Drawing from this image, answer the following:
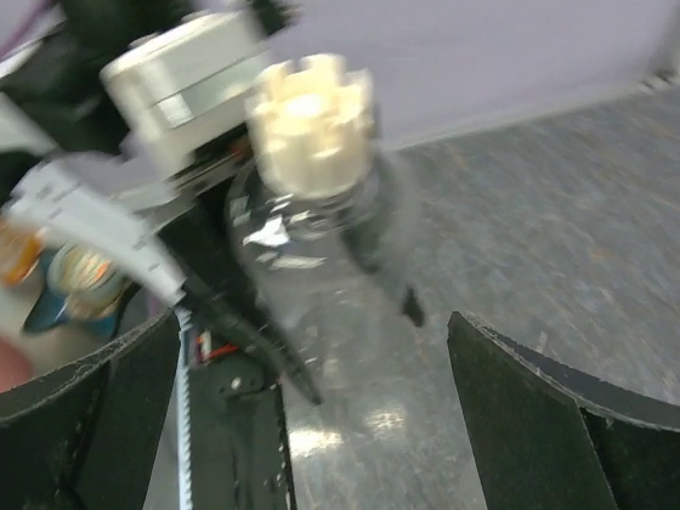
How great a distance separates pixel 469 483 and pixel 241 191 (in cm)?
47.5

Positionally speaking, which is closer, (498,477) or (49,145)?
(498,477)

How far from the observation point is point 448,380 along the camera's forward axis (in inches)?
22.58

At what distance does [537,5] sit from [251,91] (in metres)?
0.69

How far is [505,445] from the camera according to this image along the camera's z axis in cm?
10.6

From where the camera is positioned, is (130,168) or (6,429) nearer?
(6,429)

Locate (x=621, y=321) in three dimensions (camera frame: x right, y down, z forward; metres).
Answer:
(0.340, 0.080, 0.585)

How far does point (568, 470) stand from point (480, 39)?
754 mm

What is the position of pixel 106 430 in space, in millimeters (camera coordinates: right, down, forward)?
(-48, 36, 95)

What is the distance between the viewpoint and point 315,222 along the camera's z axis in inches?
5.91

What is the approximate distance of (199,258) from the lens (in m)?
0.20

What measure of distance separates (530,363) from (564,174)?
0.69 m

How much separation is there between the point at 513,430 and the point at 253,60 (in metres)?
0.13

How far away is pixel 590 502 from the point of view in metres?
0.07

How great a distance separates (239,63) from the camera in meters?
0.15

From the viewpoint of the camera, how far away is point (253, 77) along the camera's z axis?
0.511ft

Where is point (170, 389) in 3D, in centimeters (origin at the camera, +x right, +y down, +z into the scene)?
(-5.1, 4.0, 14.0)

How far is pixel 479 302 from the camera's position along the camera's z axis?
2.042 feet

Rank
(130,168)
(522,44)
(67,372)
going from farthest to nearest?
(130,168), (522,44), (67,372)

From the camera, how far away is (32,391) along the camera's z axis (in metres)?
0.09

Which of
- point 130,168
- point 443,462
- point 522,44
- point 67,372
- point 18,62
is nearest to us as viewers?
point 67,372

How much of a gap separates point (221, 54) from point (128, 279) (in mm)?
594
